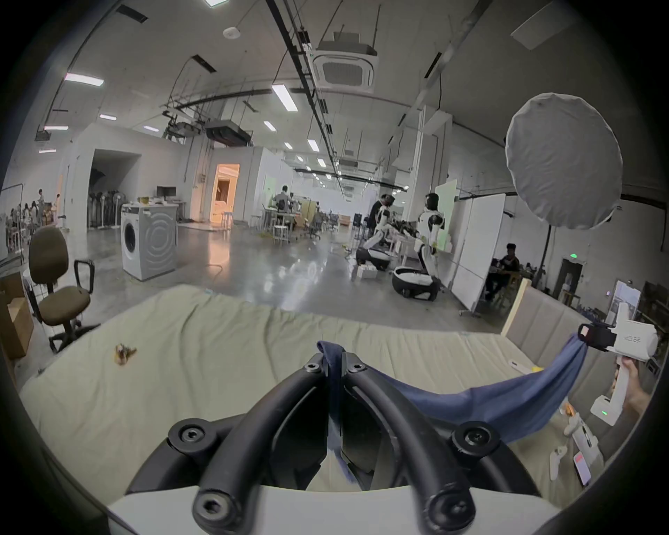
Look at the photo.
- Give the 3D distance separating the spot at pixel (428, 362) and the spot at pixel (240, 232). Roughly is fine.
- Approximately 601 cm.
- Determine whether the spot at pixel (240, 232) is positioned at a distance of less than 300 cm from the camera. True or false?
- False.
- Where along the depth axis is the spot at pixel (379, 356), counting from the camera? Roughly is fine.
- Approximately 69 cm.
- Does the spot at pixel (490, 320) lie beyond 160 cm of the camera? True or false?
- True.
- depth from camera for the spot at pixel (444, 177)
Roughly is fine.
- Approximately 519 cm.
